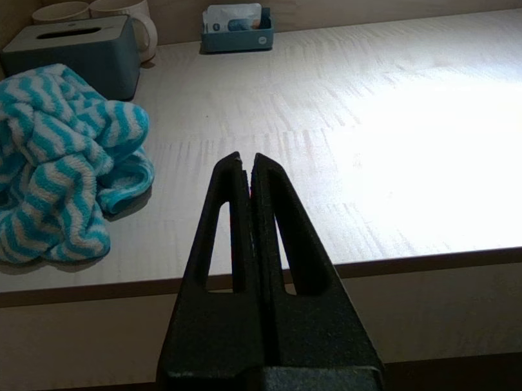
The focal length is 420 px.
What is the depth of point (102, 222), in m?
0.371
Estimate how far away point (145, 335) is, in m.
0.382
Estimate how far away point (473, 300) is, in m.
0.365
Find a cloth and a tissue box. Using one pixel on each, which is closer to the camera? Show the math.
Cloth: at (60, 167), depth ≈ 34.0 cm
Tissue box: at (92, 44), depth ≈ 52.0 cm
Compare the depths: 34.0 < 52.0
Closer to the camera: cloth
